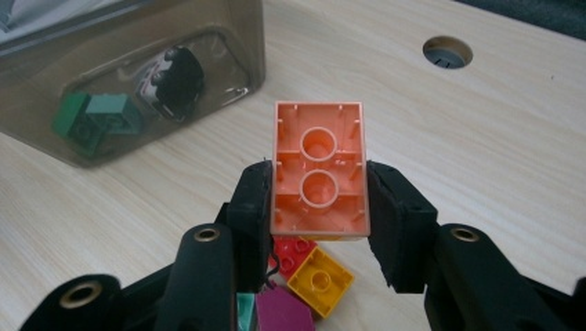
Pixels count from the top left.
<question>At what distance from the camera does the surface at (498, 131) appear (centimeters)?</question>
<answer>Looks like 26 cm.</answer>
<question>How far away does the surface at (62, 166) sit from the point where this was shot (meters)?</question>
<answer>0.27 m.</answer>
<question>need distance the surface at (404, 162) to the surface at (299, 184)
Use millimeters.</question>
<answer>Just about 175 mm.</answer>
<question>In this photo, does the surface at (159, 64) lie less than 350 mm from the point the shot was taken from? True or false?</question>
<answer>true</answer>
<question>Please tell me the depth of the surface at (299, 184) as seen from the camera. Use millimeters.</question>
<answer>104 mm.</answer>
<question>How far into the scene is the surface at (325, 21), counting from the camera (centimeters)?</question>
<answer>34 cm or so.</answer>
